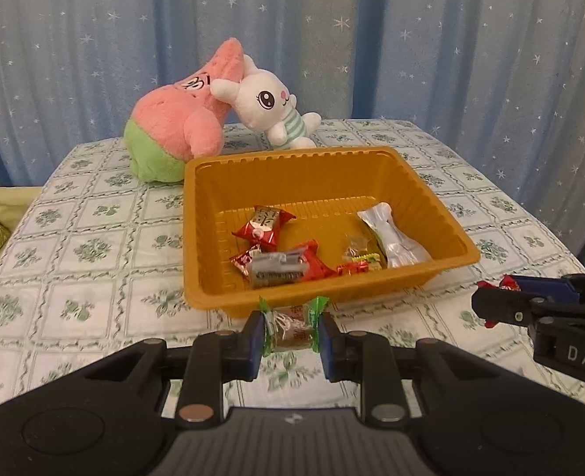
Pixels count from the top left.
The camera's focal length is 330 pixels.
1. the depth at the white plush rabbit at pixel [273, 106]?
46.5 centimetres
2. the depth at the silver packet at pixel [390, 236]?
35.8 centimetres
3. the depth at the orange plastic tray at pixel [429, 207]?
34.8 centimetres
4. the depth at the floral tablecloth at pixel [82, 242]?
35.4 centimetres
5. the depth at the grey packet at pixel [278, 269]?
24.1 centimetres
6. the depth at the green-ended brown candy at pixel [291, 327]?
14.5 centimetres
